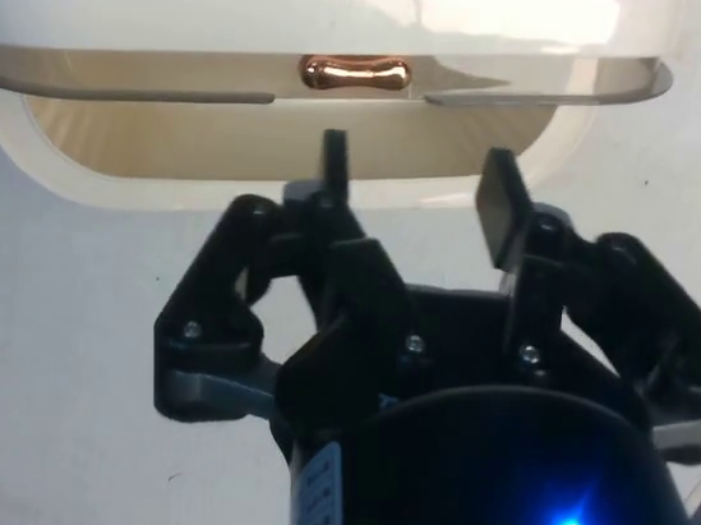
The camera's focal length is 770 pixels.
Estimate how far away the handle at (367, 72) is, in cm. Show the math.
True size ≈ 4.6 cm
Edges: (300, 72), (410, 72)
Size in pixels = 410 − 300 = 110 px
Depth = focal length × true size / size in pixels = 770 × 4.6 / 110 = 32.2 cm
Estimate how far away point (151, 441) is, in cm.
72.5
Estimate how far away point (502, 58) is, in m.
0.327
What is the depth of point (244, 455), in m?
0.745
